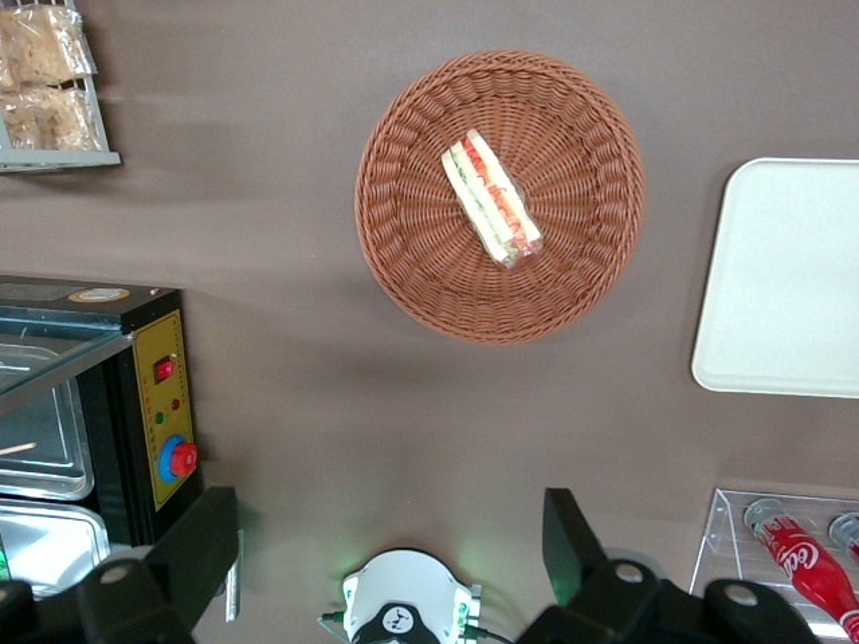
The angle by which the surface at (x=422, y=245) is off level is 1 deg.
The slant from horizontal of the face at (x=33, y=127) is 14 deg.
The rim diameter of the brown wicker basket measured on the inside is 27.4 centimetres.
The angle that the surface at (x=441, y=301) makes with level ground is 53 deg.
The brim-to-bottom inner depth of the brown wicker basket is 4.5 centimetres.
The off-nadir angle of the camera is 18 deg.
